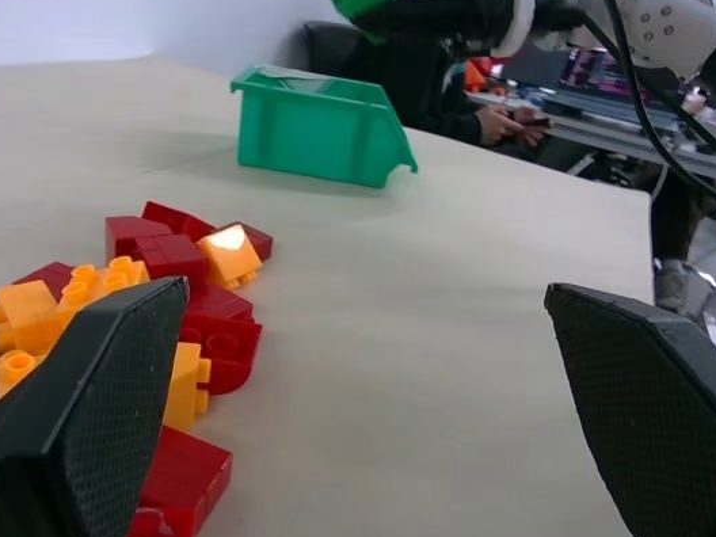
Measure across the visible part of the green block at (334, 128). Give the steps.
Physical size ≈ 14.9 cm
Opposite edges: (241, 113), (407, 141)
Apparent size = √((407 − 241)² + (141 − 113)²) = 168 px
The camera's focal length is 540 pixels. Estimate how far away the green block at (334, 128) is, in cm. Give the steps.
Distance from the camera = focal length × physical size / apparent size = 540 × 14.9 / 168 = 47.9 cm
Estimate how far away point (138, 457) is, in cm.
7.6
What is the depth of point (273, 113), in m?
0.471
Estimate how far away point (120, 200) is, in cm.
39.2
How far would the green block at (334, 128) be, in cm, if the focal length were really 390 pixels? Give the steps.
Distance from the camera = focal length × physical size / apparent size = 390 × 14.9 / 168 = 34.6 cm
